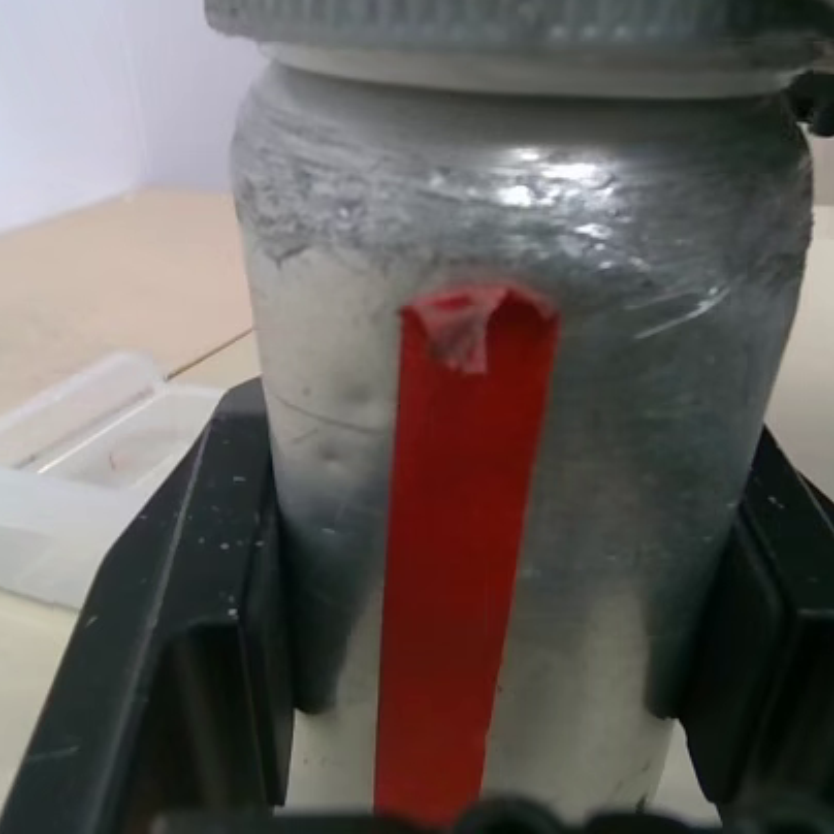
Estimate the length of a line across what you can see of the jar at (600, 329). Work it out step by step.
Physical size: about 4.0 cm
Opposite edges: (261, 365), (793, 310)
Size in the image = sqrt((793 - 261)^2 + (365 - 310)^2) = 535 px
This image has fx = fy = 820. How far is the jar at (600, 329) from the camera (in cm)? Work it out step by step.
Depth = focal length * physical size / size in the image = 820 * 4.0 / 535 = 6.1 cm
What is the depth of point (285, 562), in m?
0.070
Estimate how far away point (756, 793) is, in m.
0.065
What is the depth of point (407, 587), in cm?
6.0
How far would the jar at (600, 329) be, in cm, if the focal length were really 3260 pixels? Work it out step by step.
Depth = focal length * physical size / size in the image = 3260 * 4.0 / 535 = 24.4 cm
